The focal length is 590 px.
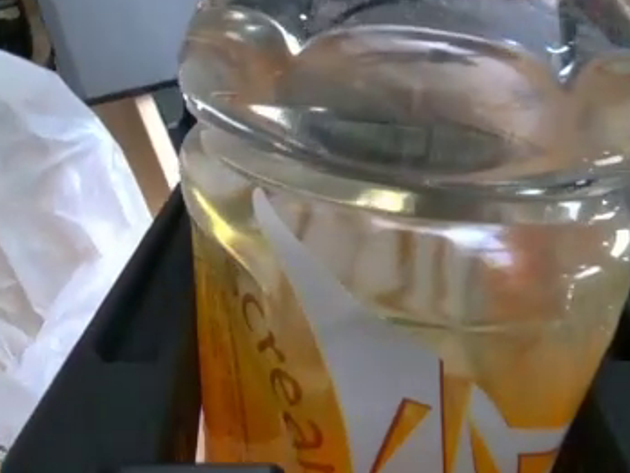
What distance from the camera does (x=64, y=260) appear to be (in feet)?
1.407

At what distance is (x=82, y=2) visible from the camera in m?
0.639

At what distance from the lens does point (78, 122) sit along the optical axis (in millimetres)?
437

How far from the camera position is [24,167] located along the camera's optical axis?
1.433 ft

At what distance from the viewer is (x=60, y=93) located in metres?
0.421

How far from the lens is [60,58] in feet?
1.981

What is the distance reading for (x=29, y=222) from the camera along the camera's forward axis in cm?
43.8

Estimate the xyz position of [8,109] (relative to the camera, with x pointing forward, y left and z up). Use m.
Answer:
(0.405, 0.214, 0.088)

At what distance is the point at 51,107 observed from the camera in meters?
0.424

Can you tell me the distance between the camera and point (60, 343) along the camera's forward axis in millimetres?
380

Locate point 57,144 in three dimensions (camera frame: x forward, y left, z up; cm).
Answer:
(43.7, 19.3, 6.9)

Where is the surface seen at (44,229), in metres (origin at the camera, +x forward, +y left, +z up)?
(0.436, 0.201, 0.005)
